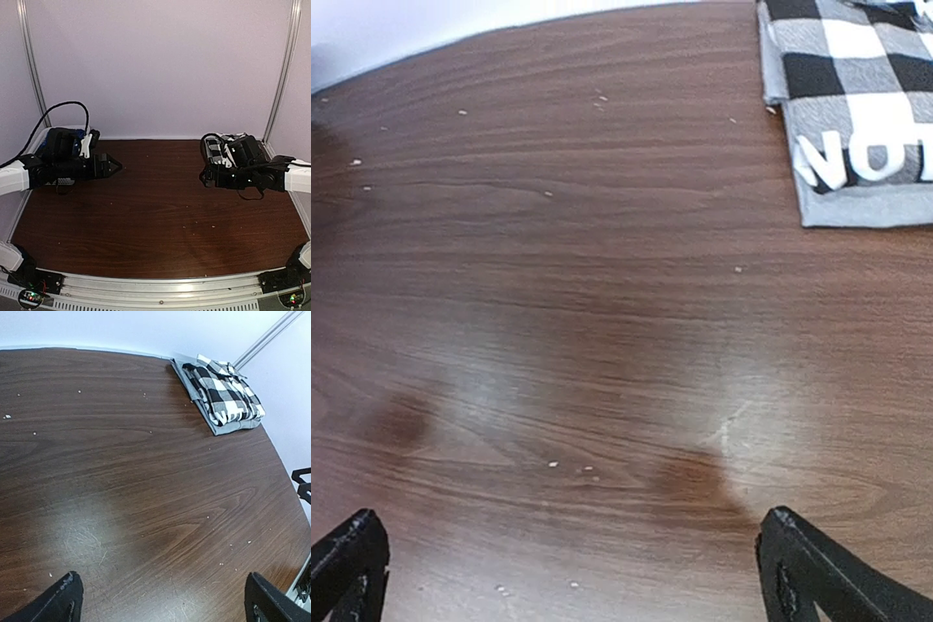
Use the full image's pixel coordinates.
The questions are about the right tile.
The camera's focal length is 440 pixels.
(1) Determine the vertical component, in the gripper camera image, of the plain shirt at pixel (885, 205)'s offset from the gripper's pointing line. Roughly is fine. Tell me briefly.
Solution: Looks like 6 centimeters up.
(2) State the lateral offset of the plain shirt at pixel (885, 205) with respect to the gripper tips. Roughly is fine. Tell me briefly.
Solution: Maybe 19 centimeters to the right.
